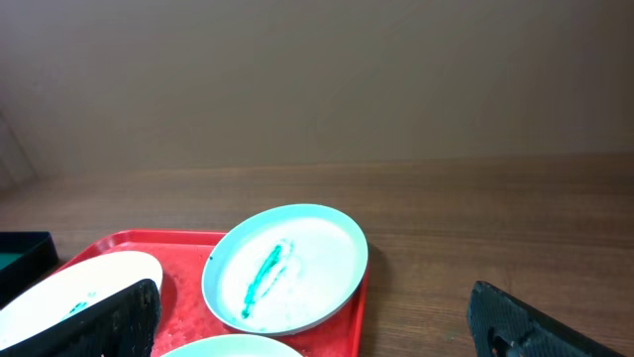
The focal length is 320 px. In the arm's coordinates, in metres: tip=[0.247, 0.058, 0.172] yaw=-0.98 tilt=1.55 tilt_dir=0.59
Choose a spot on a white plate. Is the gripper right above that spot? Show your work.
White plate: at (284, 267)
Spot straight below the gripper: below the image
Error right in the image ≈ -0.059 m
Error up in the image ≈ 0.214 m
Image right, in the arm's axes = (cos(yaw), sin(yaw)) = (cos(-0.98), sin(-0.98)) = (0.557, -0.830)
Image up, in the arm's axes = (-sin(yaw), cos(yaw)) = (0.830, 0.557)
Move = error right × image right + error up × image up = -0.059 × (0.557, -0.830) + 0.214 × (0.830, 0.557) = (0.145, 0.168) m
Goal = tip + move = (0.247, 0.058) + (0.145, 0.168) = (0.392, 0.226) m
Length of the move = √(0.145² + 0.168²) = 0.222 m
Lined up (within 0.02 m)? 0.222 ≥ 0.02, so no
